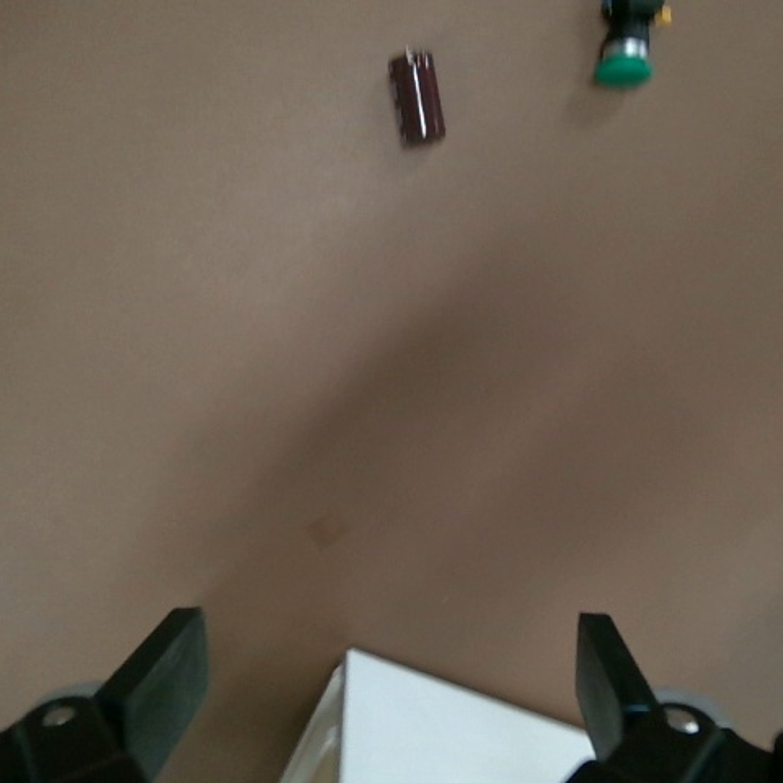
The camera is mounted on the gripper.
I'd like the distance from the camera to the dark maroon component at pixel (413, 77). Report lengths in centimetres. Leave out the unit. 40.0
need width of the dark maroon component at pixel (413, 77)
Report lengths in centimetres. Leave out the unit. 2.7
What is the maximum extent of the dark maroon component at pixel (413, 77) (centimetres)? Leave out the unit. 5.6
